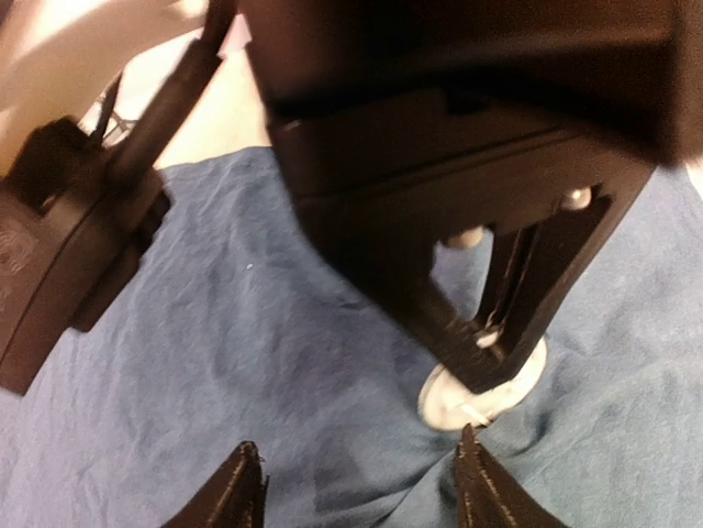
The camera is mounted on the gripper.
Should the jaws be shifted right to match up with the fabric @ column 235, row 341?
nope

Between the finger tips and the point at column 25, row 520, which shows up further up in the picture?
the finger tips

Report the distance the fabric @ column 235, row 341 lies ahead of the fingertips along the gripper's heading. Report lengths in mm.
roughly 74 millimeters

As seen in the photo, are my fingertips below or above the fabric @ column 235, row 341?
below

